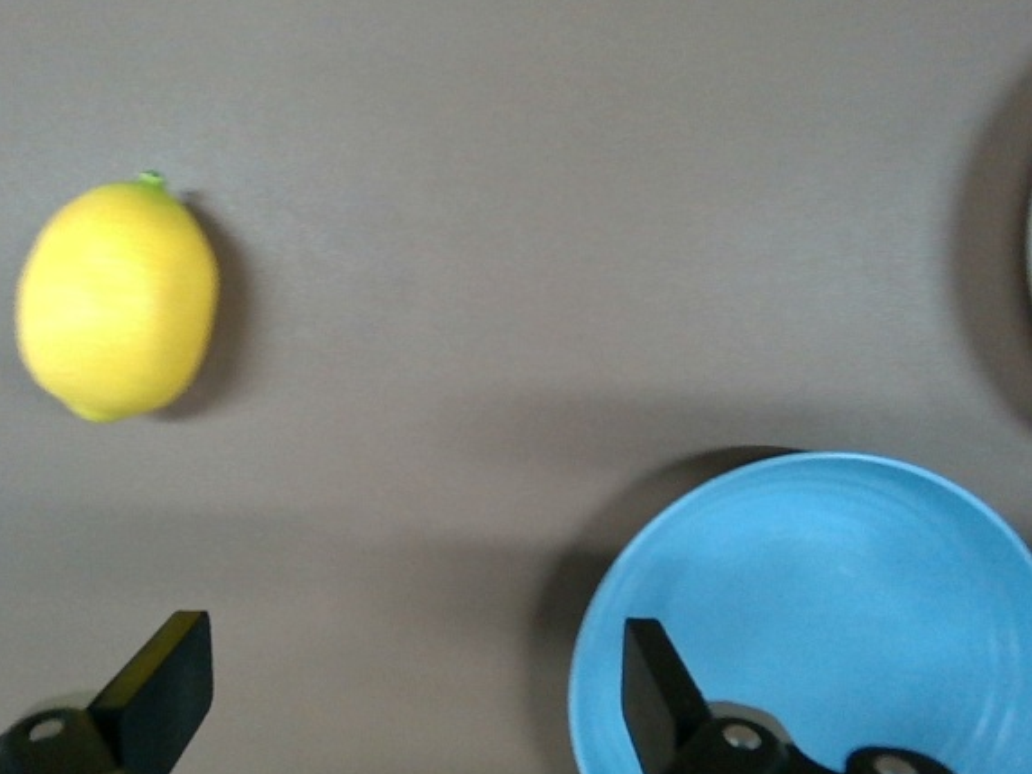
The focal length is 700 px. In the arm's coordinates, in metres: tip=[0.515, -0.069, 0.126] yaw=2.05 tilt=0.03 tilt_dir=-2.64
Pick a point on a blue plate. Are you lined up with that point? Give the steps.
Blue plate: at (836, 580)
Spot straight below the gripper: (438, 514)
Gap right in the picture ≈ 0.167 m
Gap up in the picture ≈ -0.030 m
Picture right, in the arm's axes = (cos(yaw), sin(yaw)) = (cos(2.05), sin(2.05)) = (-0.461, 0.887)
Picture up, in the arm's axes = (-sin(yaw), cos(yaw)) = (-0.887, -0.461)
Move = gap right · picture right + gap up · picture up = 0.167 · (-0.461, 0.887) + (-0.030) · (-0.887, -0.461) = (-0.050, 0.162) m
Goal = tip + move = (0.515, -0.069) + (-0.050, 0.162) = (0.465, 0.093) m
Distance to move = √((-0.050)² + 0.162²) = 0.170 m
Lined up (within 0.02 m)? 0.170 ≥ 0.02, so no
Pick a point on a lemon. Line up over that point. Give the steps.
Lemon: at (118, 300)
Spot straight below the gripper: (438, 514)
Gap right in the picture ≈ -0.098 m
Gap up in the picture ≈ 0.088 m
Picture right, in the arm's axes = (cos(yaw), sin(yaw)) = (cos(2.05), sin(2.05)) = (-0.461, 0.887)
Picture up, in the arm's axes = (-sin(yaw), cos(yaw)) = (-0.887, -0.461)
Move = gap right · picture right + gap up · picture up = -0.098 · (-0.461, 0.887) + 0.088 · (-0.887, -0.461) = (-0.033, -0.127) m
Goal = tip + move = (0.515, -0.069) + (-0.033, -0.127) = (0.482, -0.196) m
Distance to move = √((-0.033)² + (-0.127)²) = 0.131 m
Lined up already (within 0.02 m)? 0.131 ≥ 0.02, so no
